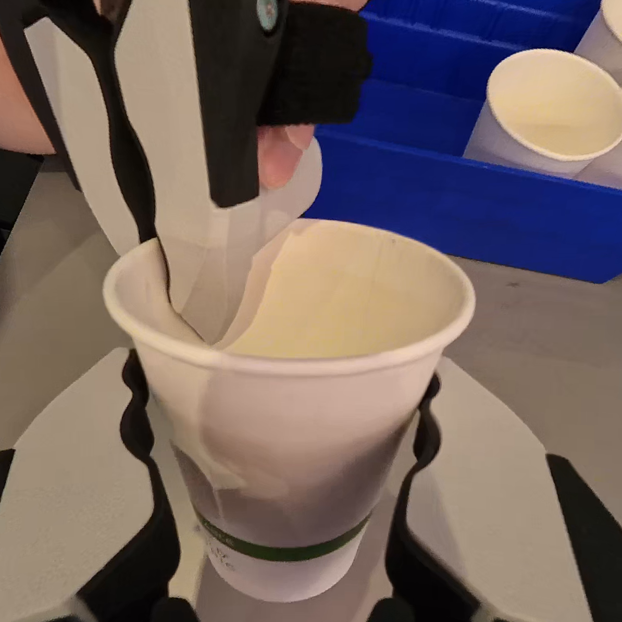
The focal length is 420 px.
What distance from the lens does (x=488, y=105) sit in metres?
0.298

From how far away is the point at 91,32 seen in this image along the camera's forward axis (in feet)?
0.368

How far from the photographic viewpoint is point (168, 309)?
125 mm

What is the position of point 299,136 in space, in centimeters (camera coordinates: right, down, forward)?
(-0.4, -4.3, 11.7)

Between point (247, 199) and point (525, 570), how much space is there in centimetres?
9.4

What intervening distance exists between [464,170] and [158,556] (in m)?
0.283

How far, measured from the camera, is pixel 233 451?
92 mm

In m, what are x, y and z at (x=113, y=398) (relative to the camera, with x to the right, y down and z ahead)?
(-0.047, 0.021, 0.095)

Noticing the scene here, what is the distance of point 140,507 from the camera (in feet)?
0.217

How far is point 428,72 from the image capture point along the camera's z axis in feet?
1.486

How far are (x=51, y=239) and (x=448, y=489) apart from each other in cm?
34.7

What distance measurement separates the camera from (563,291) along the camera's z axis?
1.247 feet

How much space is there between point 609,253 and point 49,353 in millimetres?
420

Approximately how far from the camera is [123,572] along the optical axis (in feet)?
0.184

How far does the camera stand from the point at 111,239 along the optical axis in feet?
0.439

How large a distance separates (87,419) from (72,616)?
0.147 ft

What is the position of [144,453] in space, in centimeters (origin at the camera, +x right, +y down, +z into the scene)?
(-4.0, 3.5, 9.4)

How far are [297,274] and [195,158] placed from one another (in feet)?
0.177
